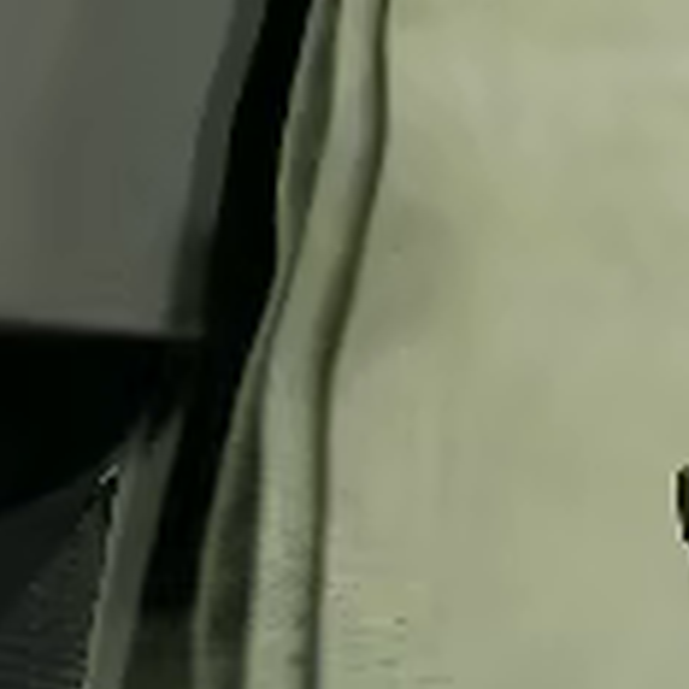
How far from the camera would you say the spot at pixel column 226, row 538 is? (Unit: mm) 202 millimetres
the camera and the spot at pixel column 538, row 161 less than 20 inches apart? Yes
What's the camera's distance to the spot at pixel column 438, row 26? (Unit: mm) 213 millimetres
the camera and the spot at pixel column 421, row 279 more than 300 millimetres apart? No
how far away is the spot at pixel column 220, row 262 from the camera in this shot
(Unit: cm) 20 centimetres
